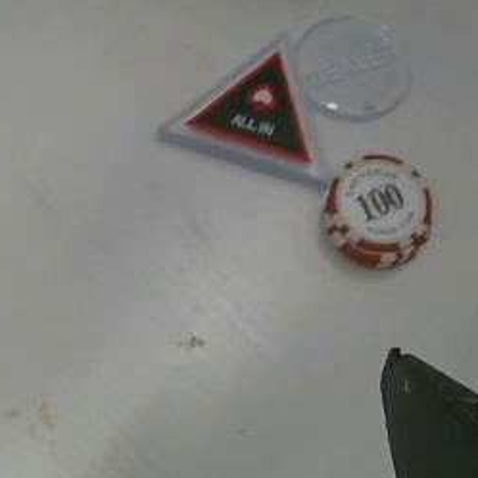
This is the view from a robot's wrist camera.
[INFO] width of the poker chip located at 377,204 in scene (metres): 0.041
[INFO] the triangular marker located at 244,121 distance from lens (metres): 0.305
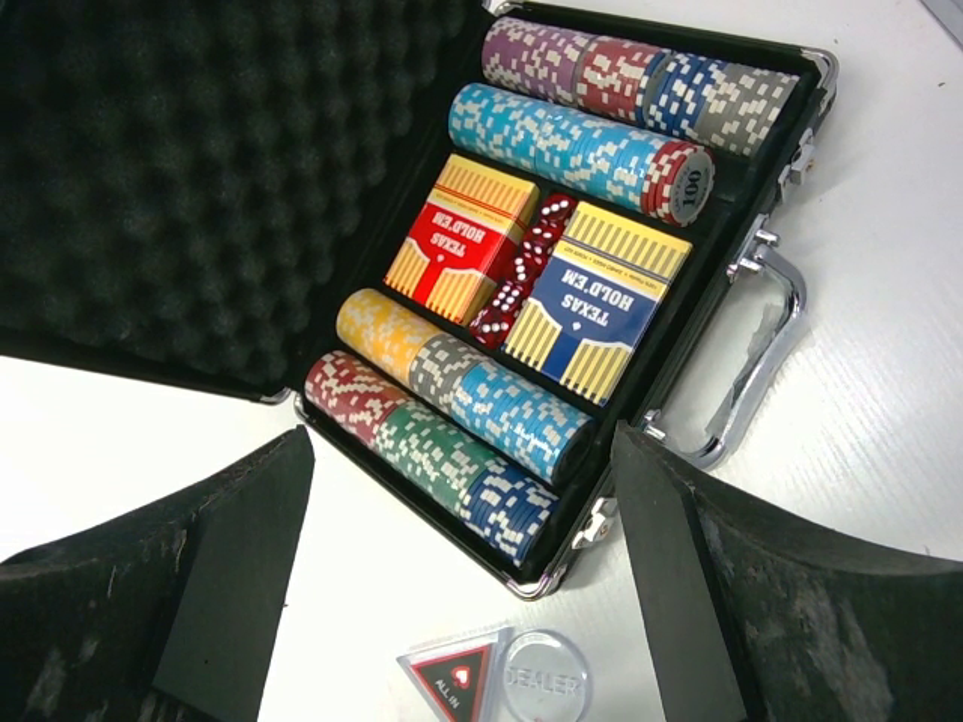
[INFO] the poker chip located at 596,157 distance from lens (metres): 0.302
